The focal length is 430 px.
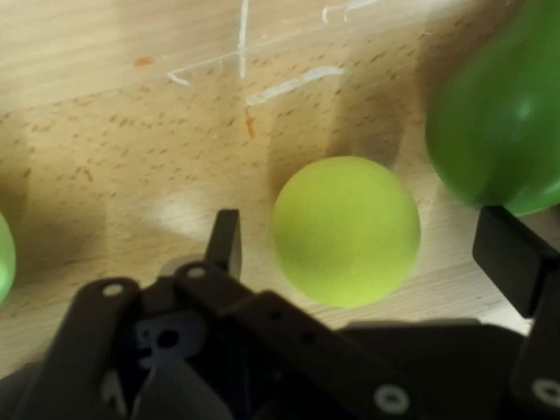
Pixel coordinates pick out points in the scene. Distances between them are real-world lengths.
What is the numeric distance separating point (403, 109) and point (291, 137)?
0.164 ft

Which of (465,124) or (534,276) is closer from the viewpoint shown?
(534,276)

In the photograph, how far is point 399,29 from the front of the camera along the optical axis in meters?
0.17

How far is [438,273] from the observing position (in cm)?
22.6

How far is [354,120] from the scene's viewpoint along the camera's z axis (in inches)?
7.13

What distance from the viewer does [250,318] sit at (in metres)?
0.09

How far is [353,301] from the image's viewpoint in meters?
0.16

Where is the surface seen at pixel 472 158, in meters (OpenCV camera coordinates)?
(0.071, -0.019, 0.155)

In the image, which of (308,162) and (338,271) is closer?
(338,271)

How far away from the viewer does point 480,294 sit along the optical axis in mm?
238

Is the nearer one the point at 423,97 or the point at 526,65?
the point at 526,65

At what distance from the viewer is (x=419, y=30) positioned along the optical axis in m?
0.17

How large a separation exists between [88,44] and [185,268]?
95mm

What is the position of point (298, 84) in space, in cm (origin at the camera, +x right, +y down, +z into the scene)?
(0.7, -5.0, 17.1)

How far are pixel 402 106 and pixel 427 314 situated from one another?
12.2 centimetres

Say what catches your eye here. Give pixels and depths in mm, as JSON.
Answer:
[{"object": "avocado", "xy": [532, 128], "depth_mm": 139}]

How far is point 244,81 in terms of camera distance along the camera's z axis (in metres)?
0.17

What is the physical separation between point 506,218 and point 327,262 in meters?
0.06
